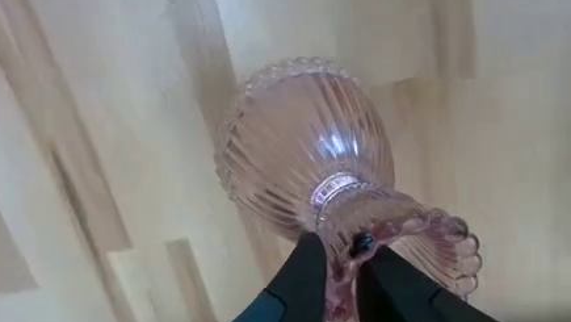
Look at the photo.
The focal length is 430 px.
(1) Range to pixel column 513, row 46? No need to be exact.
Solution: It's about 17 centimeters away.
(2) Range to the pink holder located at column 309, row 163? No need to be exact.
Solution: It's about 13 centimeters away.
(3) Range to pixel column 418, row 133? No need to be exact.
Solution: It's about 19 centimeters away.
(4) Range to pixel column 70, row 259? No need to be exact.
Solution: It's about 21 centimeters away.
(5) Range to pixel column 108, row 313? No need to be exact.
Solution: It's about 22 centimeters away.
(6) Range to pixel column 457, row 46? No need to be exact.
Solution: It's about 17 centimeters away.
